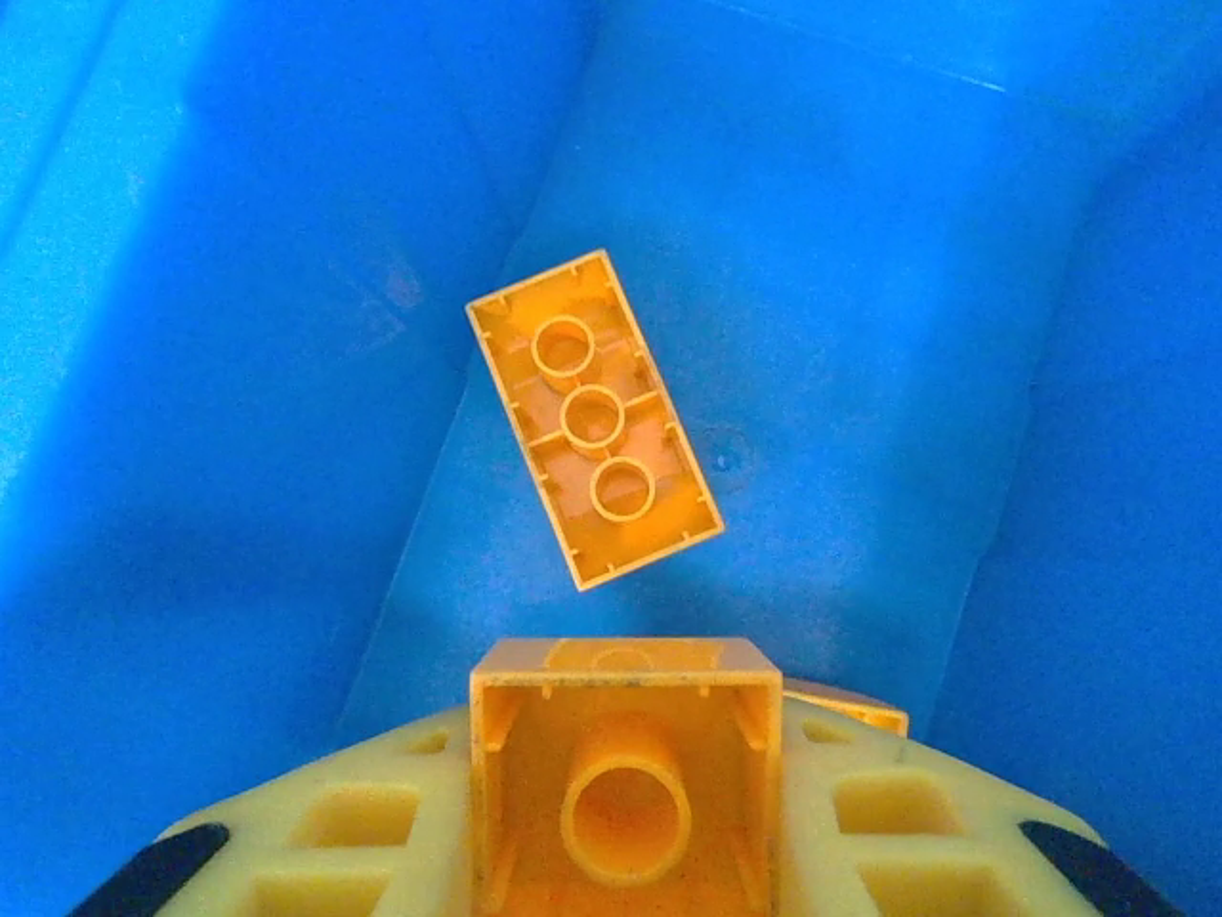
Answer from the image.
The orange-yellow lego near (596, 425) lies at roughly 15.7 centimeters from the camera.
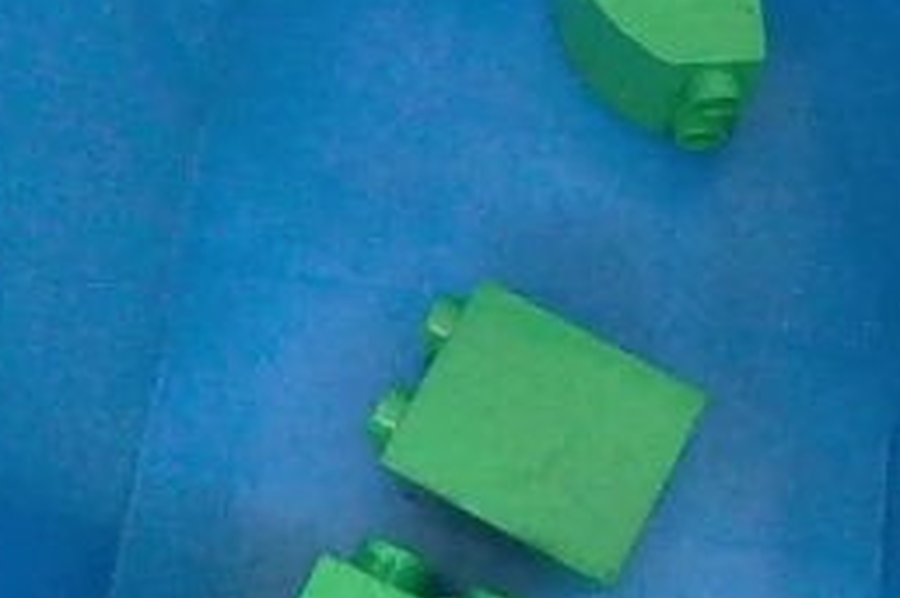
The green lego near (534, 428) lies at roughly 19.8 centimeters from the camera.
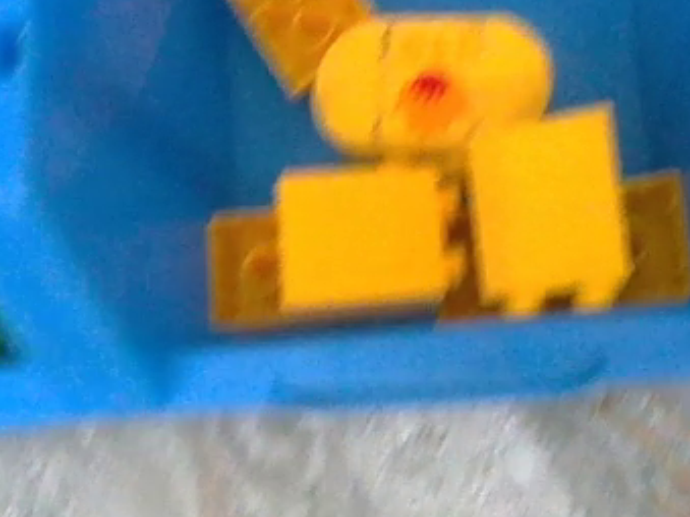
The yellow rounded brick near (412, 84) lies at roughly 21.0 centimeters from the camera.
